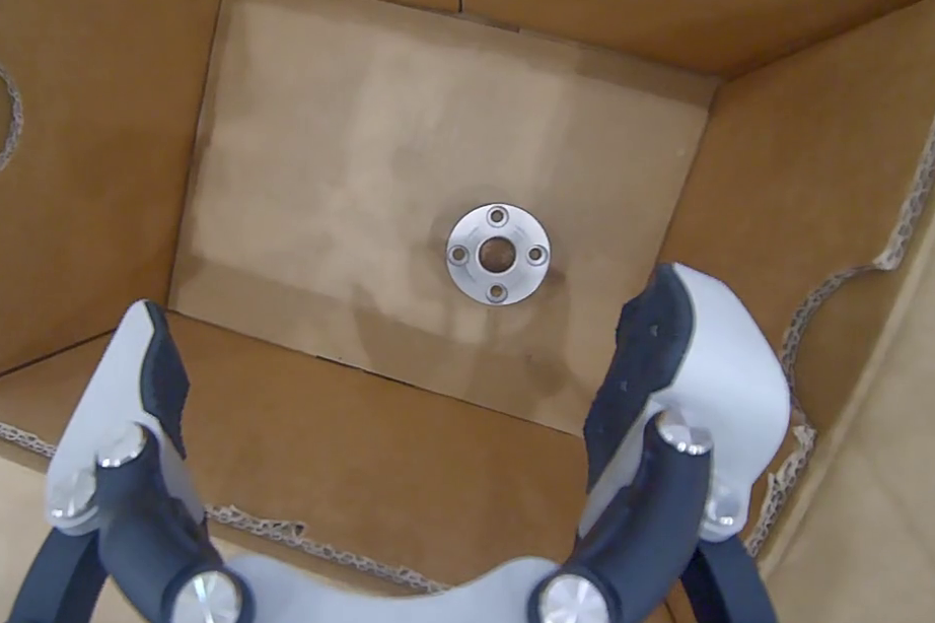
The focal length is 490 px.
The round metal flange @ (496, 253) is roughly 6 centimeters across.
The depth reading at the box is 29 centimeters.
